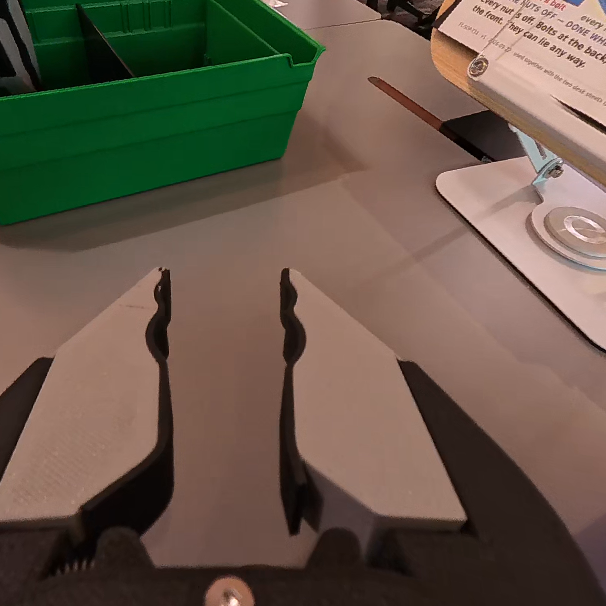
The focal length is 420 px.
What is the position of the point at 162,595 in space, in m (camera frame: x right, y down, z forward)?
(-0.017, 0.035, 0.047)

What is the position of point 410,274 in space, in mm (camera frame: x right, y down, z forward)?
(81, -22, 358)

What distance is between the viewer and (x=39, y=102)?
9.52 inches

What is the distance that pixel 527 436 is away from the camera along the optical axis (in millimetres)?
289

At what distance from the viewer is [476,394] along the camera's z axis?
30.0 cm

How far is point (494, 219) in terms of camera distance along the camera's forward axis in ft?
1.381

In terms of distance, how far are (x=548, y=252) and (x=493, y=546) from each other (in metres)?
0.391

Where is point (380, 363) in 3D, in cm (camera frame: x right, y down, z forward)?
(1.6, 1.3, 9.7)

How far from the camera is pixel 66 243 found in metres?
0.300

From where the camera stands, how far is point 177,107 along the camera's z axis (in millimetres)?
306

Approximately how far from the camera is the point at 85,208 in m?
0.327

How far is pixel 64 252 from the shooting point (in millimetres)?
295

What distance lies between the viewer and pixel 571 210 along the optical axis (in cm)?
43.7
